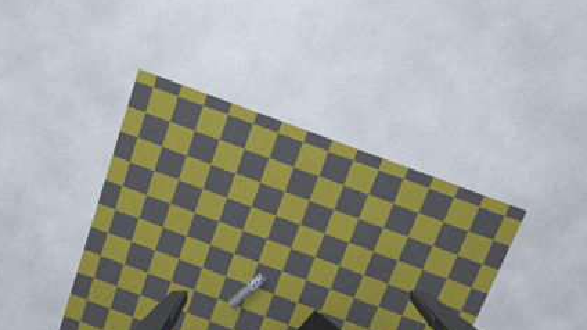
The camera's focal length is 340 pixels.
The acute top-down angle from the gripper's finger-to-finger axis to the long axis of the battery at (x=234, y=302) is 43 degrees.
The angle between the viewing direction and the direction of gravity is 6 degrees.
